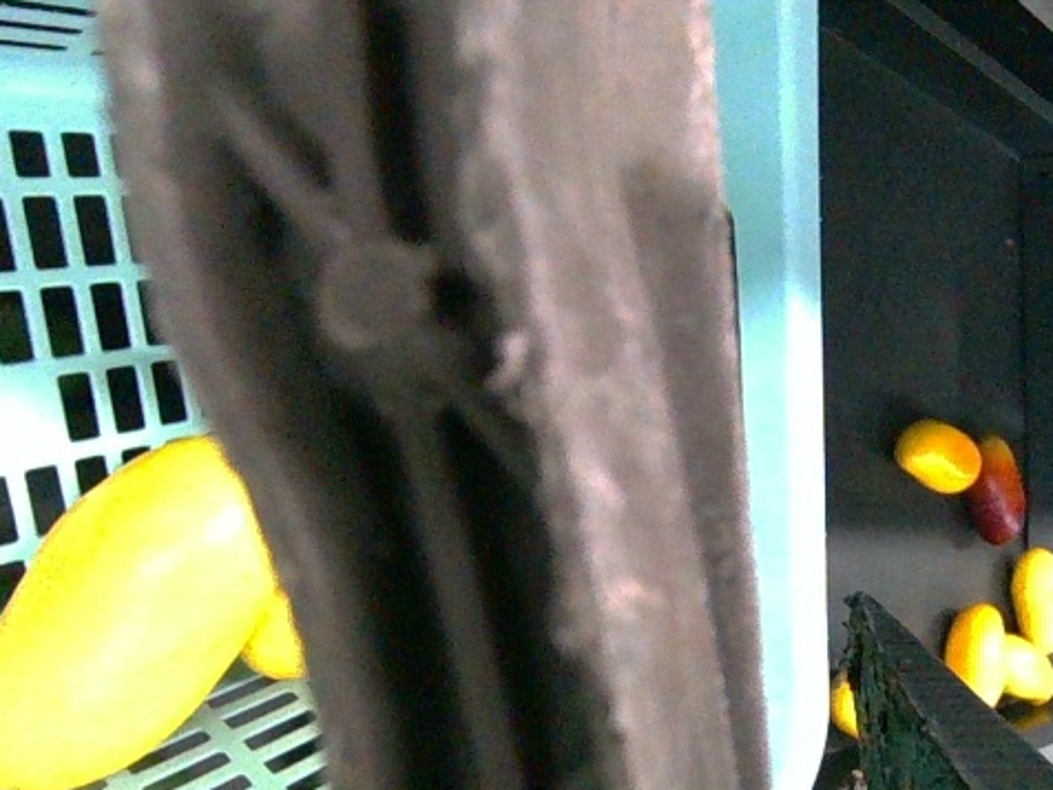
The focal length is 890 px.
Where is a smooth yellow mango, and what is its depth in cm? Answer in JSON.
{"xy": [111, 627], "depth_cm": 23.1}
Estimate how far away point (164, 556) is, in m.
0.238
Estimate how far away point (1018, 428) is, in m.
1.002
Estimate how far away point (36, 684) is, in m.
0.226
